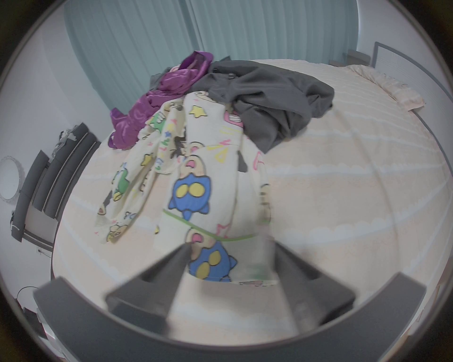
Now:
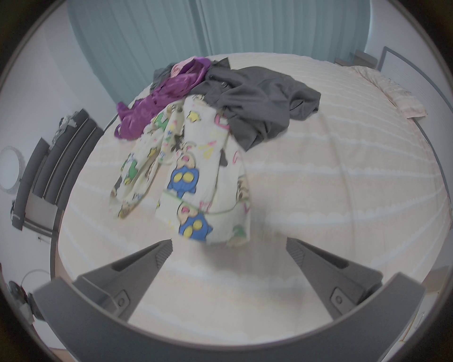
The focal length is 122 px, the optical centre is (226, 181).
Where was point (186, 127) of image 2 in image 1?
[188, 127]
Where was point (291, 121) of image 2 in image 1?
[310, 117]
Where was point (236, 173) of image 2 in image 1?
[257, 182]
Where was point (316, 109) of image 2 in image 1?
[331, 106]
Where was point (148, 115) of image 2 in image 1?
[142, 117]
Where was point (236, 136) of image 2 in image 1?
[252, 135]
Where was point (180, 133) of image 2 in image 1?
[181, 135]
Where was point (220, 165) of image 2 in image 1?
[239, 170]
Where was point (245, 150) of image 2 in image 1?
[264, 152]
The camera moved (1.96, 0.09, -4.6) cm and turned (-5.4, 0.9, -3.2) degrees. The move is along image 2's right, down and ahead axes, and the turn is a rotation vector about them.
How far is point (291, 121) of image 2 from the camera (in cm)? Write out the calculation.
Same point in image 1: (310, 117)
Lens distortion: too large to triangulate
Depth ≈ 21.9 cm
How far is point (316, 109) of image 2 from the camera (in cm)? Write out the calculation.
Same point in image 1: (331, 106)
Lens distortion: too large to triangulate
Depth ≈ 21.8 cm
